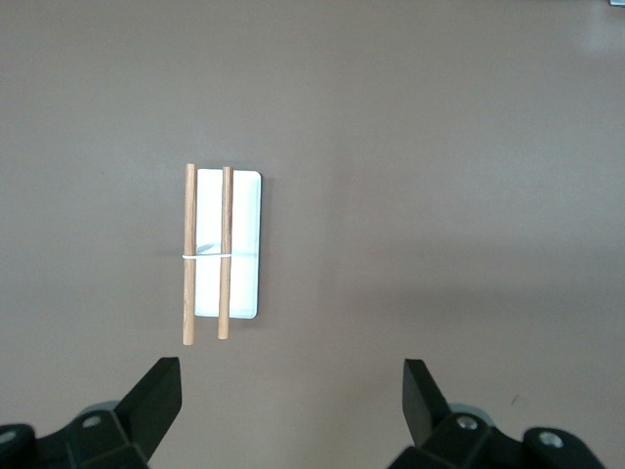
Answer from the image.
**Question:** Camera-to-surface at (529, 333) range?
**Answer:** 25.1 inches.

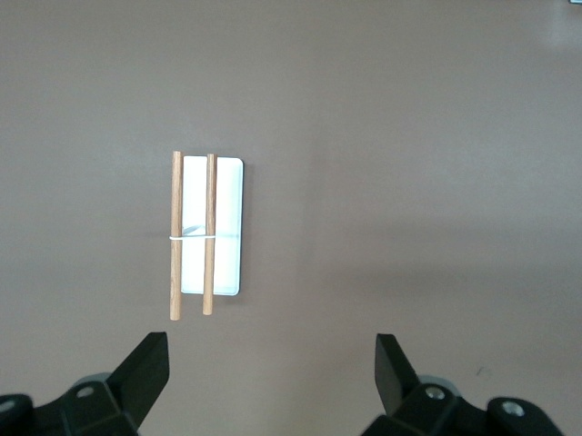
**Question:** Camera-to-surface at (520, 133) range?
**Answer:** 23.9 inches.

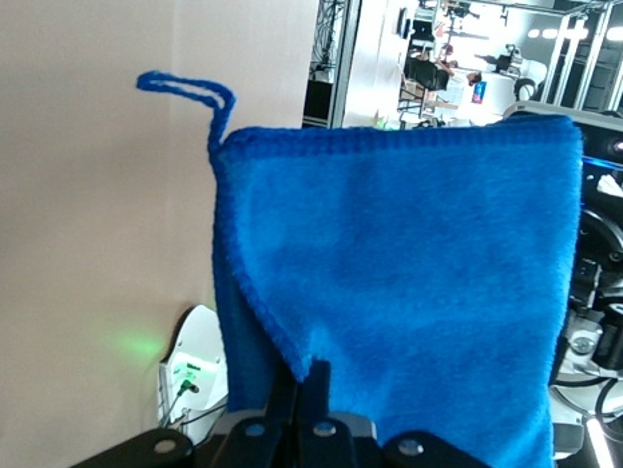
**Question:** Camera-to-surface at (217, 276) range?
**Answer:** 6.2 inches.

